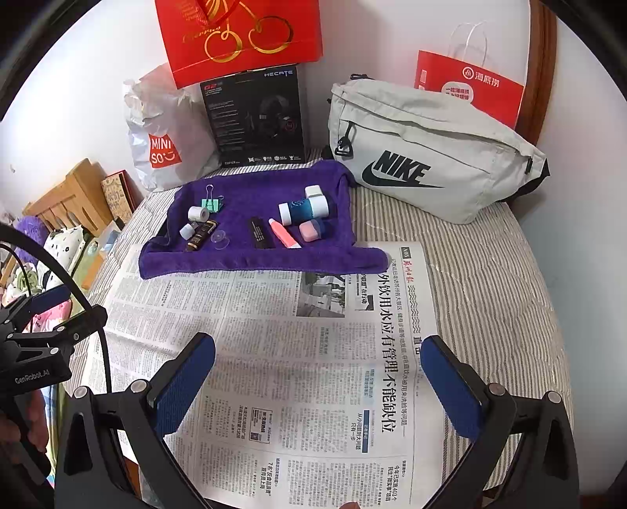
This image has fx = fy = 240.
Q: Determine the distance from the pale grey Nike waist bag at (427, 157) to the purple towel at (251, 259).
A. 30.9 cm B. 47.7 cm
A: A. 30.9 cm
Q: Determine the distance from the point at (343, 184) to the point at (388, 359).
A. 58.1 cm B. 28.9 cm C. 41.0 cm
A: B. 28.9 cm
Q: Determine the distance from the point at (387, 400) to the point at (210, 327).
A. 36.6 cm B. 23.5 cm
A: B. 23.5 cm
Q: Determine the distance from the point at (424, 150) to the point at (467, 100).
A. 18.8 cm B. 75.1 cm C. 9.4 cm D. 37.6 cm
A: A. 18.8 cm
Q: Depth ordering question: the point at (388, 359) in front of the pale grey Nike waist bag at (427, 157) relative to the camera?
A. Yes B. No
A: A. Yes
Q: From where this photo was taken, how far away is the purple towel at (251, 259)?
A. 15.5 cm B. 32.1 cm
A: B. 32.1 cm
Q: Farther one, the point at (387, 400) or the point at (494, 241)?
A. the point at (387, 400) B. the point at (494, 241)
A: B. the point at (494, 241)
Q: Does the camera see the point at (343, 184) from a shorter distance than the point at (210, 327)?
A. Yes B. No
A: B. No
